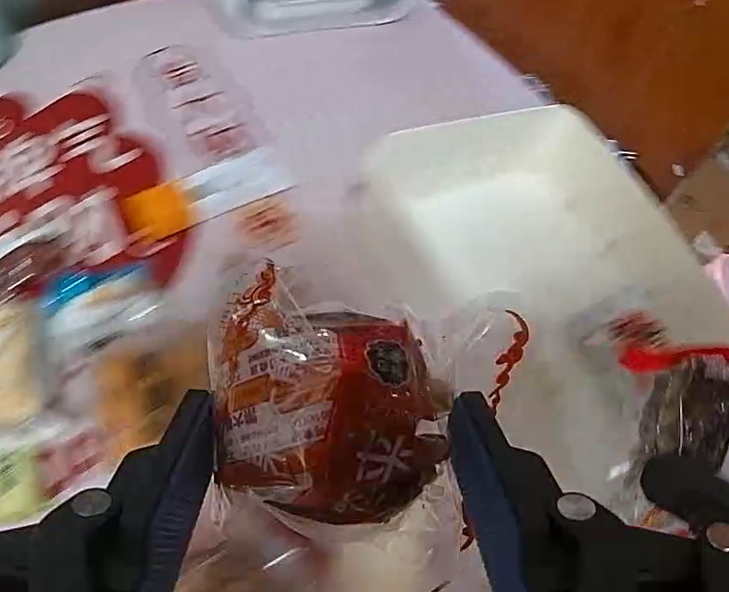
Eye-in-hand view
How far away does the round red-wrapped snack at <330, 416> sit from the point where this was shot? 9.1 centimetres
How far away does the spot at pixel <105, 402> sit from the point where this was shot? 27.0 centimetres
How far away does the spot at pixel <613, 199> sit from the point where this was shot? 44.7 centimetres
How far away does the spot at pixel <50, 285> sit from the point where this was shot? 32.2 centimetres
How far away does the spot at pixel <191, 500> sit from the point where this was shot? 9.2 centimetres
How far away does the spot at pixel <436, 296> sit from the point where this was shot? 33.9 centimetres
